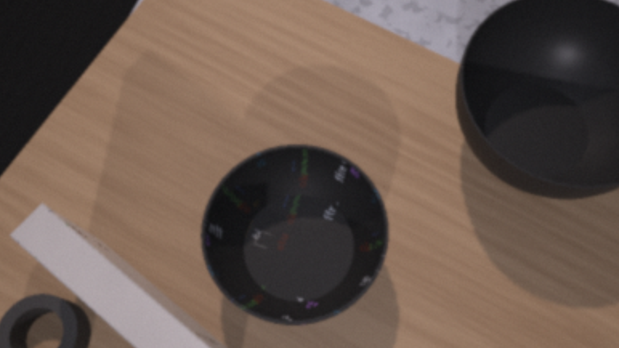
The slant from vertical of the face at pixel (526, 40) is 31 deg.
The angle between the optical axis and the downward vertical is 23 deg.
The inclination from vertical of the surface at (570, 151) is 90 deg.
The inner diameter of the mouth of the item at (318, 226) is 10.5 cm.
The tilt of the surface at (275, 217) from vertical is 90 deg.
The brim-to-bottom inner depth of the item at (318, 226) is 3.8 cm.
